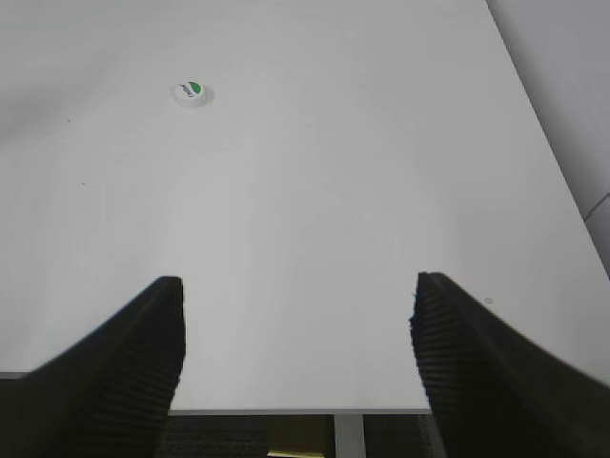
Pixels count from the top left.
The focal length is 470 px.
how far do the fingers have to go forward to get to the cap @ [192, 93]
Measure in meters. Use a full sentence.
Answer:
Along the gripper's pointing direction, the cap @ [192, 93] lies ahead of the fingertips by 0.394 m.
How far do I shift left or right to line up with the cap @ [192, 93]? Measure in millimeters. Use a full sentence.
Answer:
The lateral offset of the cap @ [192, 93] from the gripper fingertips is 107 mm to the left.
